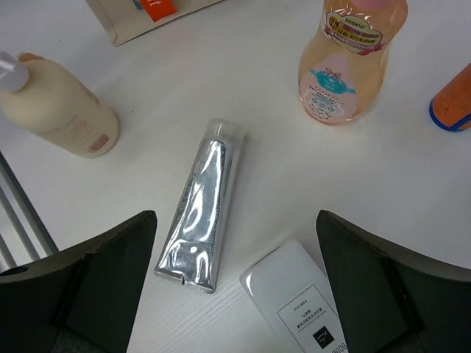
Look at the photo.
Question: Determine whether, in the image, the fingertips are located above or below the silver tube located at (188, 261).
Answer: above

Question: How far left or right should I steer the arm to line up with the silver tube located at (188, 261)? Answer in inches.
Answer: 2.2 inches left

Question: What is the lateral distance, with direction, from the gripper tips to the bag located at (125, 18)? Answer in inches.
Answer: 6.2 inches left

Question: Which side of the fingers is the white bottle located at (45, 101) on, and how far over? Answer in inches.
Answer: 7.3 inches left

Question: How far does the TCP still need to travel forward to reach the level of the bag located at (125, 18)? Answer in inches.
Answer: about 14.0 inches

